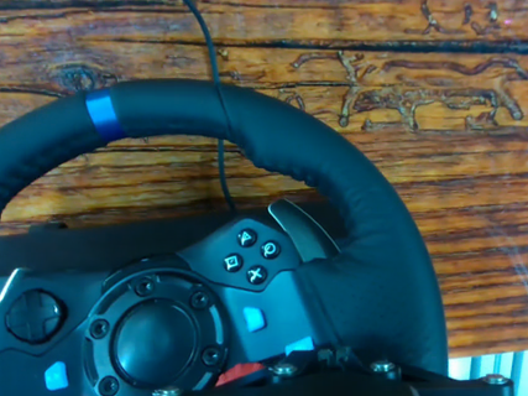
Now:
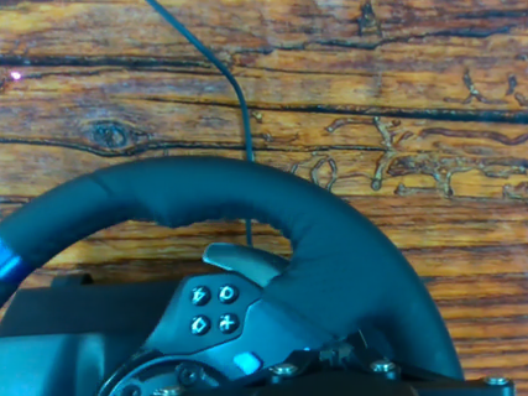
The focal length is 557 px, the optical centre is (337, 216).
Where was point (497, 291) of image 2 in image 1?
[465, 225]
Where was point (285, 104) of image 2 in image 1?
[249, 40]
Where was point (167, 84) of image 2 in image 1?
[133, 24]
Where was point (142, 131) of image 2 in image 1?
[110, 74]
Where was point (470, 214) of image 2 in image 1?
[435, 148]
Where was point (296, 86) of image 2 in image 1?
[259, 20]
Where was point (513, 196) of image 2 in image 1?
[475, 127]
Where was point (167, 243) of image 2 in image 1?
[141, 189]
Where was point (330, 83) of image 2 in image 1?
[293, 17]
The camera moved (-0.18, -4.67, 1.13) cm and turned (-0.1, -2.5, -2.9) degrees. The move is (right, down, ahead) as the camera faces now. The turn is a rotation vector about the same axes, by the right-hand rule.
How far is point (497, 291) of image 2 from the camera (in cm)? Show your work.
Same point in image 1: (465, 225)
Lens distortion: small
Corrected for the turn = (465, 225) rotated by (0.1, 2.5, 2.9) degrees = (490, 231)
Disparity in y = 231 − 291 = -60 px
Pixels from centre = 231 − 216 = 15 px
Depth = (focal length × move down − pixels from centre × move ahead) / disparity = (557 × (-4.67) − 15 × 1.13) / (-60) = (-2601.19 − 16.95) / (-60) = -2618.14 / (-60) = 43.6 cm
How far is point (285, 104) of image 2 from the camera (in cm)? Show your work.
Same point in image 1: (249, 40)
Lens distortion: small
Corrected for the turn = (249, 40) rotated by (0.1, 2.5, 2.9) degrees = (283, 36)
Disparity in y = 36 − 104 = -68 px
Pixels from centre = 36 − 216 = -180 px
Depth = (focal length × move down − pixels from centre × move ahead) / disparity = (557 × (-4.67) − (-180) × 1.13) / (-68) = (-2601.19 − (-203.4)) / (-68) = -2397.79 / (-68) = 35.3 cm
